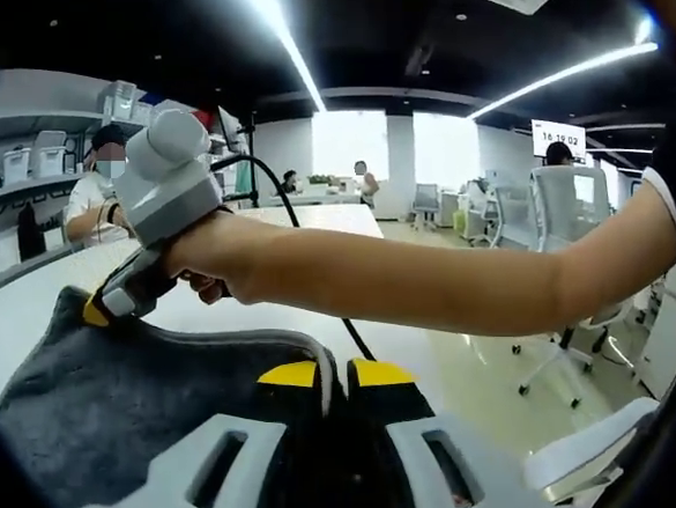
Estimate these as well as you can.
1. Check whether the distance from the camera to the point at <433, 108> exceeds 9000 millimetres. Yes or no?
No
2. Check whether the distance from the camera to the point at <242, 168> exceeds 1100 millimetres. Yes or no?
Yes
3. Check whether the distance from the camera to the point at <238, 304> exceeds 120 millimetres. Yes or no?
Yes
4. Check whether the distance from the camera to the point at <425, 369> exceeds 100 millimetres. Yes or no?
Yes
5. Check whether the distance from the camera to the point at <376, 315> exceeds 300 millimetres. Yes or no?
No
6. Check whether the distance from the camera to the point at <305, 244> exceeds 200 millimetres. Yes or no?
No
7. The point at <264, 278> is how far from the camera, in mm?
133 millimetres
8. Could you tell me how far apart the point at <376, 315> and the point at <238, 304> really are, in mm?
203 millimetres
